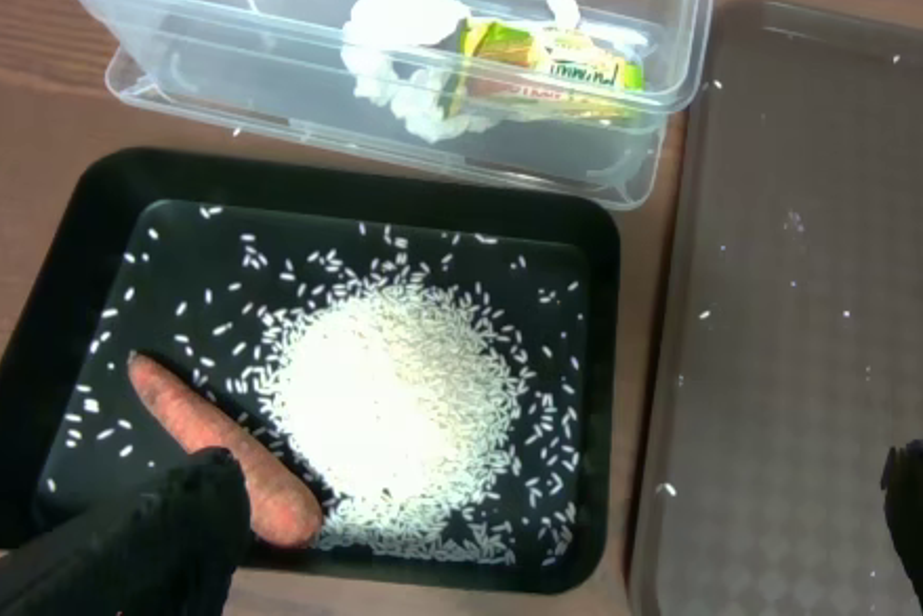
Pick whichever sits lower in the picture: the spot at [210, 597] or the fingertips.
The spot at [210, 597] is lower in the picture.
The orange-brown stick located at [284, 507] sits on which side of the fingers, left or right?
Pretty sure it's left.
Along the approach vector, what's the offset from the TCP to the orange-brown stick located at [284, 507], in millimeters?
141 millimeters from the fingertips.
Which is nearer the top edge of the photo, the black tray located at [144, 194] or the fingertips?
The black tray located at [144, 194] is nearer the top of the photo than the fingertips.
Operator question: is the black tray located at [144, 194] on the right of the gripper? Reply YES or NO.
NO
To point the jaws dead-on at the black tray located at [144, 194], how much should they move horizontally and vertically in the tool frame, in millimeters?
Shift 227 millimeters left and 69 millimeters down.
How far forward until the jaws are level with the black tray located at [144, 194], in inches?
Close to 11 inches.
